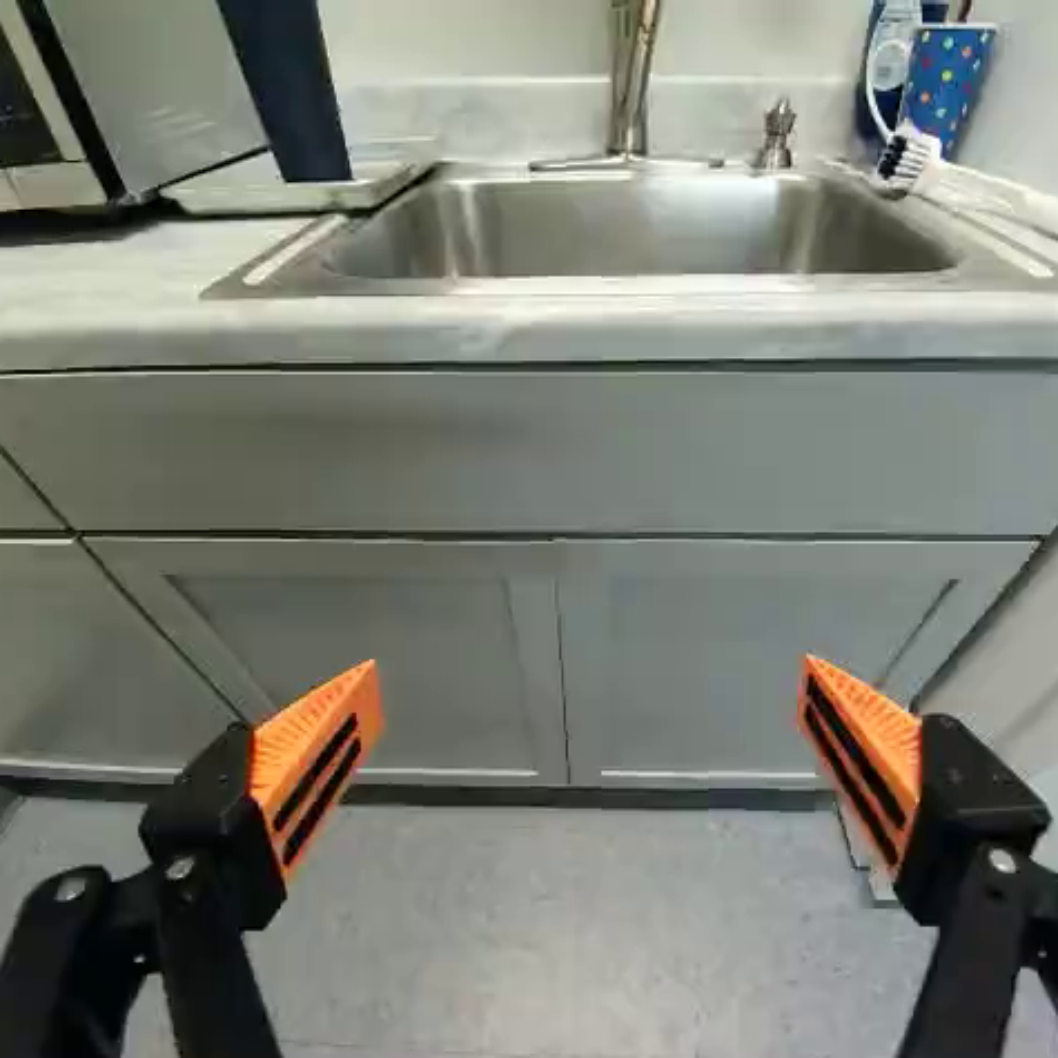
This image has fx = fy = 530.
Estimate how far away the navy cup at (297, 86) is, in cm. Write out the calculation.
Real size ≈ 7.7 cm
Edges: (252, 96), (331, 79)
Size in pixels = √((331 − 252)² + (96 − 79)²) = 81 px
Depth = focal length × real size ÷ size in pixels = 530 × 7.7 ÷ 81 = 50.4 cm
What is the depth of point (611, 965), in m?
0.805
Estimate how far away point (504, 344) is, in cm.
35.7
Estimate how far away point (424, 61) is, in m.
0.727
